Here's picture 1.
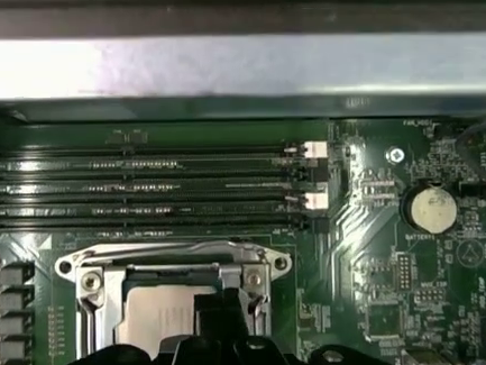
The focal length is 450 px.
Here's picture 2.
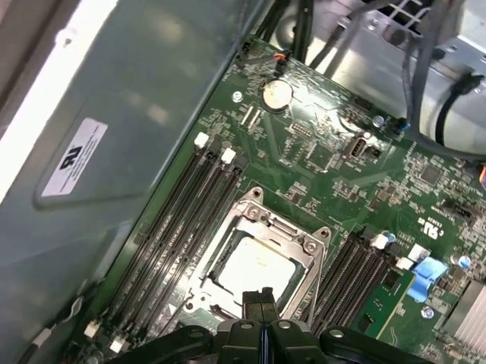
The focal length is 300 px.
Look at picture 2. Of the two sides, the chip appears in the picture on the right.
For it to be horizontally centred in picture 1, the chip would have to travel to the right.
